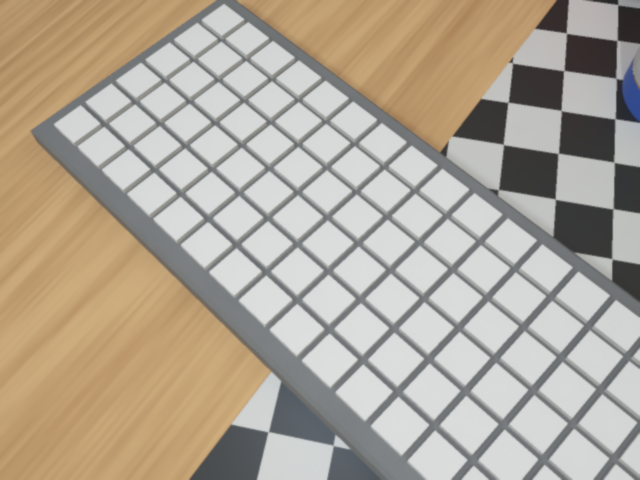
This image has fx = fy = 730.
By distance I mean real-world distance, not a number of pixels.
The direct distance between the spot at pixel column 440, row 257 and the spot at pixel column 137, row 470 works out to 0.15 metres.
The z-distance from the camera to the spot at pixel column 326, row 82 is 0.36 metres.
Looking through the camera, the spot at pixel column 137, row 470 is about 0.29 metres away.
The distance of the spot at pixel column 637, row 363 from the spot at pixel column 326, row 82 is about 0.19 metres.
From the viewpoint of this photo, the spot at pixel column 637, row 363 is 0.30 metres away.
The distance from the camera to the spot at pixel column 116, row 402 comes out to 0.30 metres.
Relative to the camera, the spot at pixel column 381, row 345 sits at a depth of 0.30 metres.
